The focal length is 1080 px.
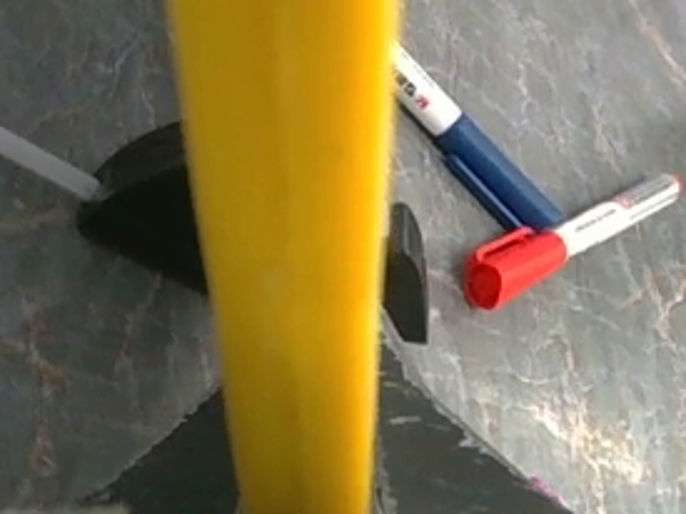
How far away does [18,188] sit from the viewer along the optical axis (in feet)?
0.643

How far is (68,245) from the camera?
0.198 m

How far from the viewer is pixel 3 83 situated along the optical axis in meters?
0.205

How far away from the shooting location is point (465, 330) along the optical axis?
26.8cm

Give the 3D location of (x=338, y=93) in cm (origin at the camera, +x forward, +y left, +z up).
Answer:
(4.8, 0.0, 0.7)

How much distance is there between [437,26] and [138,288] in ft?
0.540

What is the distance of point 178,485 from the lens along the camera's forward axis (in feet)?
0.288

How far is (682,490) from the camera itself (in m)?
0.301

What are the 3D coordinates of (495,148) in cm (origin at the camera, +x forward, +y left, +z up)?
(30.2, -4.2, 3.1)

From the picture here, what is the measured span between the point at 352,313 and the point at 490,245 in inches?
8.81

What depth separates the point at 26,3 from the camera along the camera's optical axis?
0.718 ft

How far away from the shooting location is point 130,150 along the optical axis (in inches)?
8.25

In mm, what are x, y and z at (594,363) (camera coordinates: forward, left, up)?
(301, -69, -29)

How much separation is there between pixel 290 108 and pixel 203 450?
55 millimetres

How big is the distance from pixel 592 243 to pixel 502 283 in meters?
0.058

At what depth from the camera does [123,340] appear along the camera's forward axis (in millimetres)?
197

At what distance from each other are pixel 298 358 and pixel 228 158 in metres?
0.013

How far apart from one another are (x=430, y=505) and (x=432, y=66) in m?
0.247
